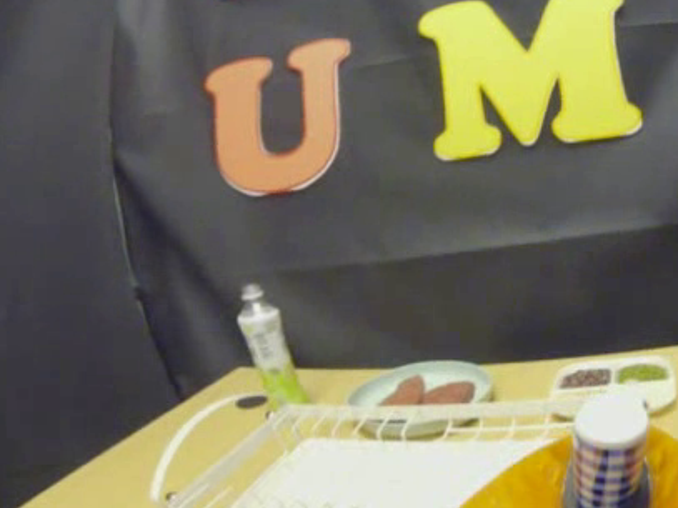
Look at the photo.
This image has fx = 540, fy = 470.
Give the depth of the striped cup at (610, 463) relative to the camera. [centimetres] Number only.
8.2
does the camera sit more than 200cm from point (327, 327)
No
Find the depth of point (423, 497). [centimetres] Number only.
45.9
